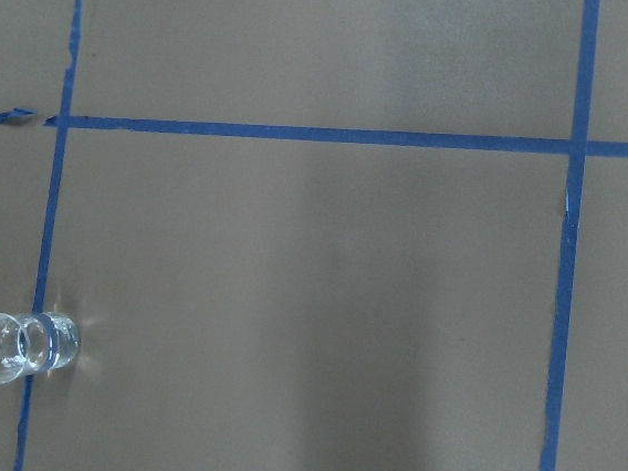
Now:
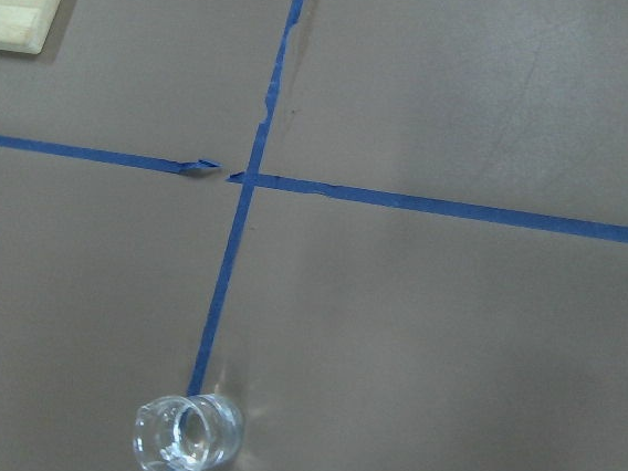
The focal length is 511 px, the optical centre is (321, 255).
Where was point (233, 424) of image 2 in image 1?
[69, 333]
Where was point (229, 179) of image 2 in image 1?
[45, 124]
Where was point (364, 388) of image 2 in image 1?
[173, 291]
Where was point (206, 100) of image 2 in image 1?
[17, 50]
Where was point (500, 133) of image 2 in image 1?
[268, 59]
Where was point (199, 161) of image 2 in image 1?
[15, 110]
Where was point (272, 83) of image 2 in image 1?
[73, 29]
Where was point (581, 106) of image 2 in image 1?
[331, 29]
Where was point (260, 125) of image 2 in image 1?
[66, 70]
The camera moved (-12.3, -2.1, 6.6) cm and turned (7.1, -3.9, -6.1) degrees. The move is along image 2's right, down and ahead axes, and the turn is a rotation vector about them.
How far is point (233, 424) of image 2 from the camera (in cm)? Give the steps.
In image 1: (69, 333)
Lens distortion: small
With the camera's turn undone = (69, 333) rotated by (-7.1, 3.9, 6.1) degrees = (96, 370)
Shift in x = 96 − 233 = -137 px
Pixels from centre = 96 − 321 = -225 px
Depth = (focal length × move right − pixels from centre × move ahead) ÷ shift = (511 × (-12.3) − (-225) × 6.6) ÷ (-137) = (-6285.3 − (-1485)) ÷ (-137) = -4800.3 ÷ (-137) = 35.0 cm
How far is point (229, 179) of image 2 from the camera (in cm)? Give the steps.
In image 1: (45, 124)
Lens distortion: small
With the camera's turn undone = (45, 124) rotated by (-7.1, 3.9, 6.1) degrees = (106, 168)
Shift in x = 106 − 229 = -123 px
Pixels from centre = 106 − 321 = -215 px
Depth = (focal length × move right − pixels from centre × move ahead) ÷ shift = (511 × (-12.3) − (-215) × 6.6) ÷ (-123) = (-6285.3 − (-1419)) ÷ (-123) = -4866.3 ÷ (-123) = 39.6 cm
